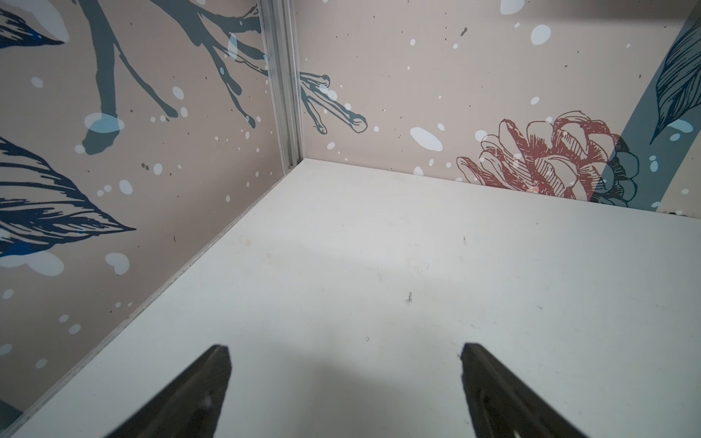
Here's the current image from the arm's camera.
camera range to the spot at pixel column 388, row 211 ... 0.35 m
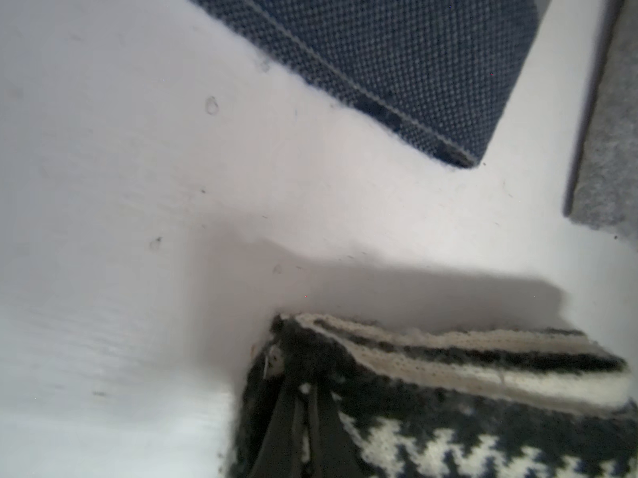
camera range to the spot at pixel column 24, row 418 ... 0.08 m
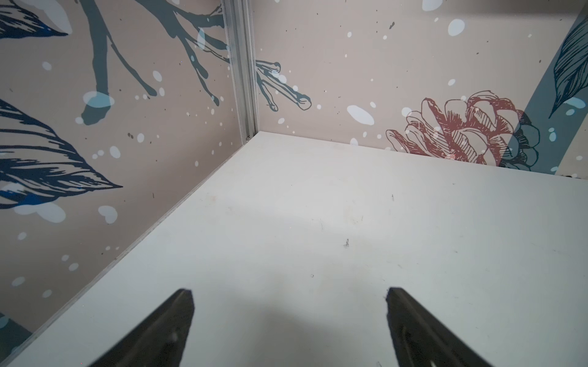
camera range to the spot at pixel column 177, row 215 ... 0.28 m
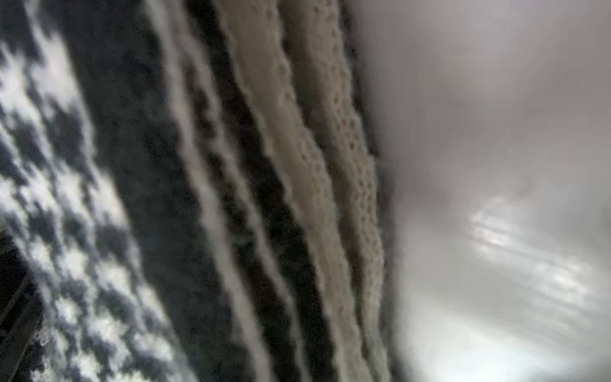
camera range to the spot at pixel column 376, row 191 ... 0.09 m
